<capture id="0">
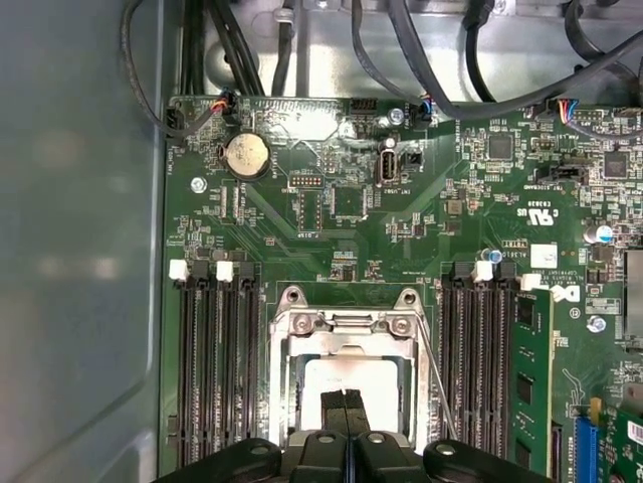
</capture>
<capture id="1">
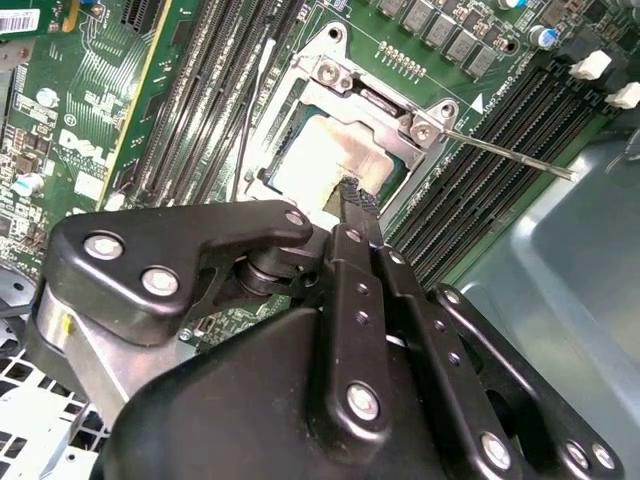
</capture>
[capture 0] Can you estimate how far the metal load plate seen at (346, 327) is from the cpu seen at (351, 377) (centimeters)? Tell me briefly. Looks like 2.3 centimeters.
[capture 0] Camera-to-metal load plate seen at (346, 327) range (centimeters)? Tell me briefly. It's about 18.6 centimeters away.
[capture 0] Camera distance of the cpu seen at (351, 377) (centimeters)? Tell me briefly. It's roughly 18.3 centimeters from the lens.
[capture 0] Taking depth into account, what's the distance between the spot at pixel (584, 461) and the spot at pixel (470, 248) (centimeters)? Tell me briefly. I'd say 11.4 centimeters.
